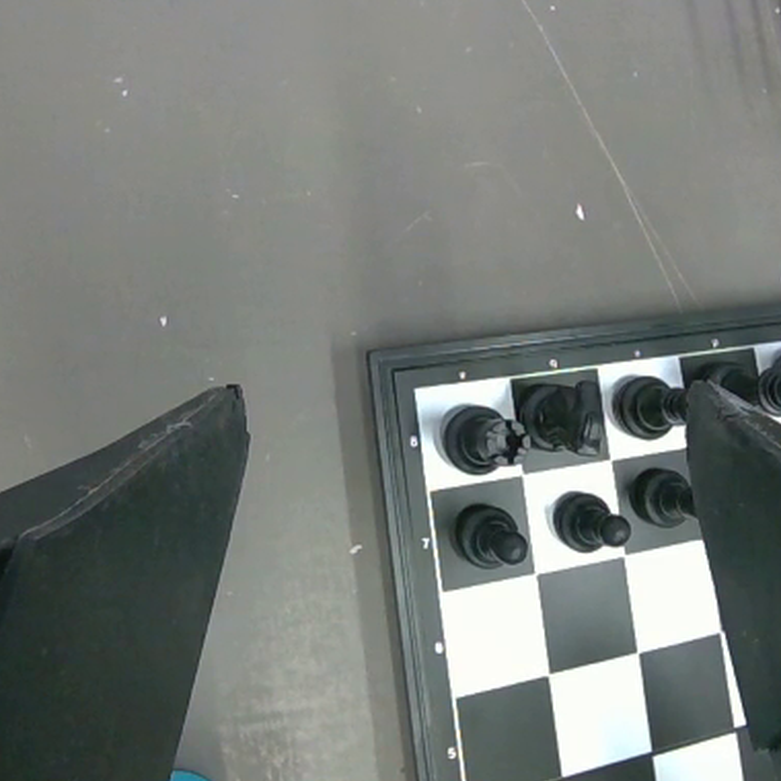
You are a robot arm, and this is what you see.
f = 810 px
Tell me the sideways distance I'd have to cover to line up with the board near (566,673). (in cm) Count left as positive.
-3.8

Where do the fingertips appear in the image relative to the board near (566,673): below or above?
above

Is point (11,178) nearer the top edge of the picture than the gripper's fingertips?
yes

